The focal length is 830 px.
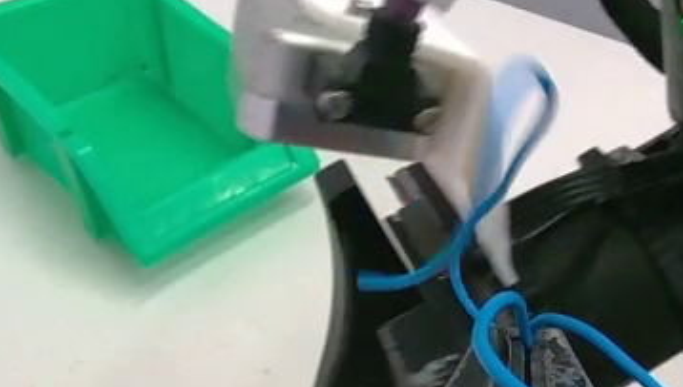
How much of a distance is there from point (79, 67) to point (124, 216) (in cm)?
16.6

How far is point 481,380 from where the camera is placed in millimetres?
109

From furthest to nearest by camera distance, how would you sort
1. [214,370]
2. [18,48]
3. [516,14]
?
[516,14]
[18,48]
[214,370]

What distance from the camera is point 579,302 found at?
0.197 metres

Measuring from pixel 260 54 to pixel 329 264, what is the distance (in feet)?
1.124

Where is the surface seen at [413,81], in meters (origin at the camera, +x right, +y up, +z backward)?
(0.015, 0.023, -0.169)

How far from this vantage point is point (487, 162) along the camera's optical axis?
0.183 meters

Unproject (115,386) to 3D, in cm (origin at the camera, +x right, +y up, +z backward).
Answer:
(-10.8, -9.6, -44.0)

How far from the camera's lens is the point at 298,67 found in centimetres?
16.4

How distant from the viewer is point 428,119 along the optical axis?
0.176 m

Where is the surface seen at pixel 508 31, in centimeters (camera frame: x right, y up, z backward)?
(13.8, 13.4, -68.2)

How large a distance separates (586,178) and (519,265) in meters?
0.034

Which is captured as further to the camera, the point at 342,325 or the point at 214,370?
the point at 214,370

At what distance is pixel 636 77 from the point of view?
0.639 m

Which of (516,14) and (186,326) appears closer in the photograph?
(186,326)

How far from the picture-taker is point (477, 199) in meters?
0.185

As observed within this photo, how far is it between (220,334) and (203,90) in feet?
0.578

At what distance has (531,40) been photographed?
67.3 cm

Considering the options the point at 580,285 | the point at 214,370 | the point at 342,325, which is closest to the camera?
the point at 580,285

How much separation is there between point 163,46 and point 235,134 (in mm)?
75

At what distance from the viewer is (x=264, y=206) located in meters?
0.533

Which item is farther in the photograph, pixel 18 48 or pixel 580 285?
pixel 18 48

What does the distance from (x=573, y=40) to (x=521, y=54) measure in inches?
2.13
